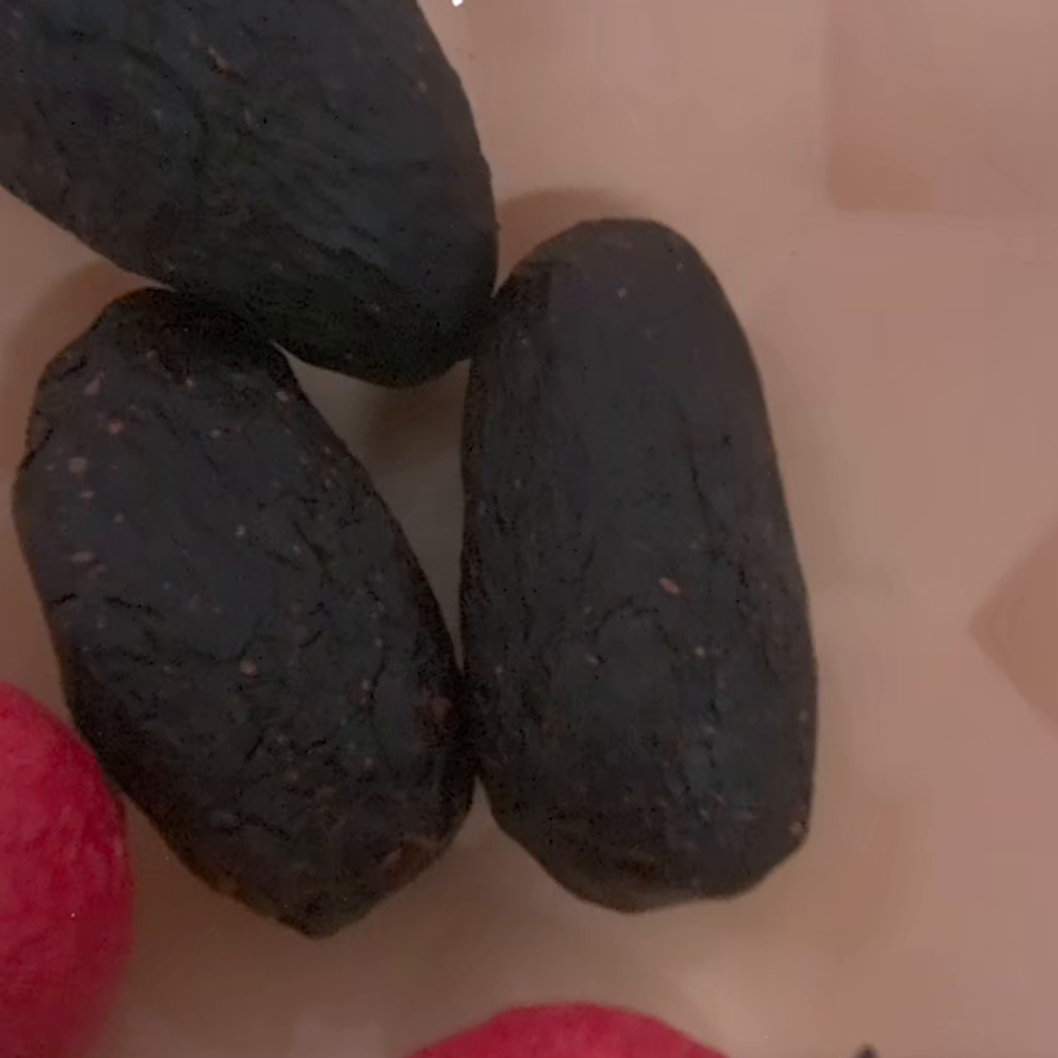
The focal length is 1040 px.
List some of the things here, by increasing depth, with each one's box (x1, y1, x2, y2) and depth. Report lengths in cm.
- black avocado: [12, 290, 473, 936]; 12.5 cm
- black avocado: [460, 221, 817, 910]; 12.7 cm

